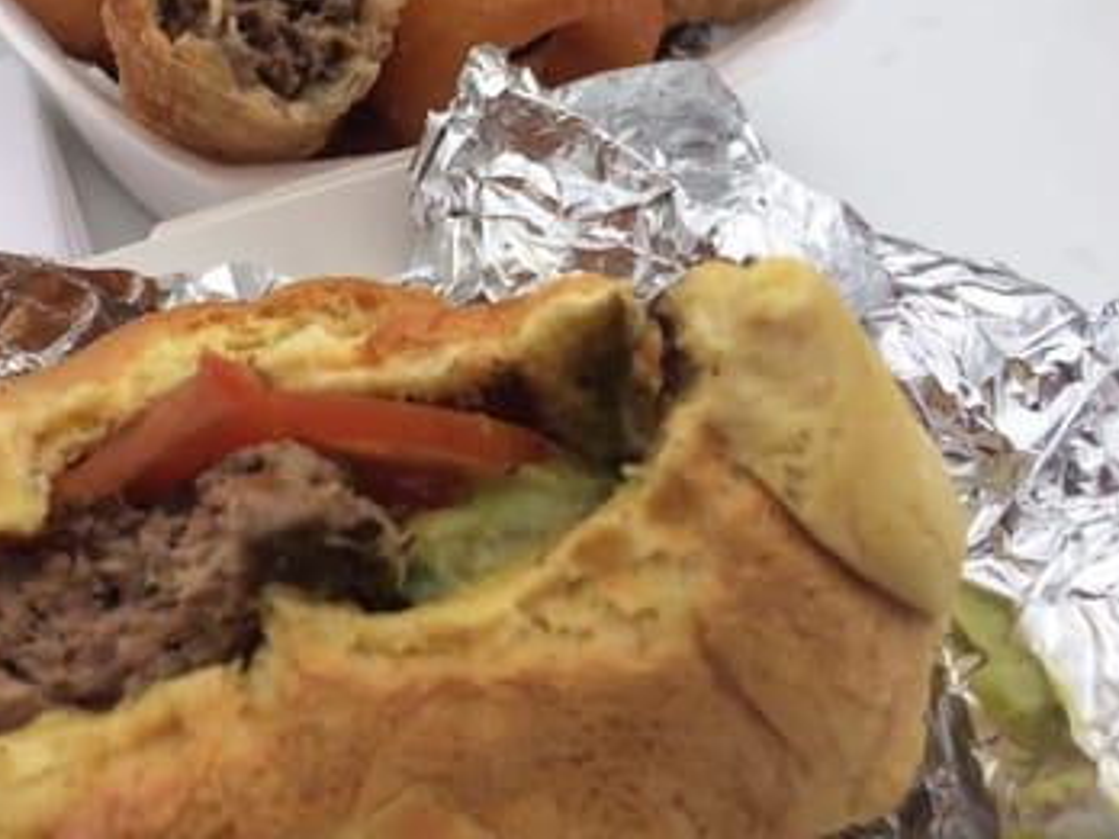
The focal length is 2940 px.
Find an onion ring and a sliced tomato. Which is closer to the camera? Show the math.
Onion ring: pixel (522, 11), depth: about 42.7 cm
Sliced tomato: pixel (303, 419), depth: about 32.0 cm
Comparison: 32.0 < 42.7
Closer: sliced tomato
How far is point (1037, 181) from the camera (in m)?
0.459
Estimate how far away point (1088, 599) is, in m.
0.353
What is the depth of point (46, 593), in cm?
31.4
